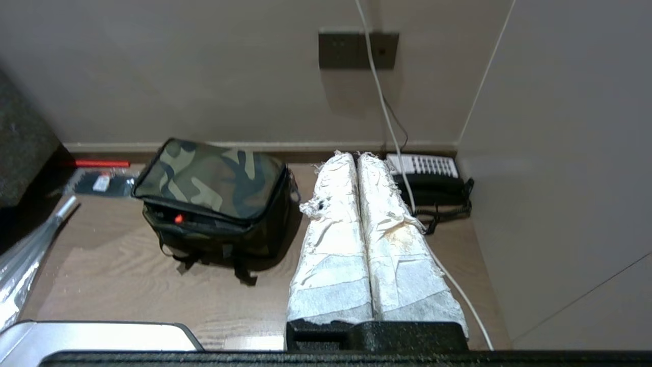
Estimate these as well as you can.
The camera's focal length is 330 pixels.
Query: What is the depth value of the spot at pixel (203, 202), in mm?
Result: Roughly 711 millimeters from the viewpoint.
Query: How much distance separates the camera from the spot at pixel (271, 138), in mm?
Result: 955 millimeters or so.
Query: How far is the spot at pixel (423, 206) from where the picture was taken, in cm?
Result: It's about 89.6 centimeters away.
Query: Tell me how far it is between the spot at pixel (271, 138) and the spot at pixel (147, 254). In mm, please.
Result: Around 442 millimeters.
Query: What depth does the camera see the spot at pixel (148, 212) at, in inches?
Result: Roughly 28.9 inches from the viewpoint.
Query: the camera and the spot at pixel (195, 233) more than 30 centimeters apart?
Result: yep
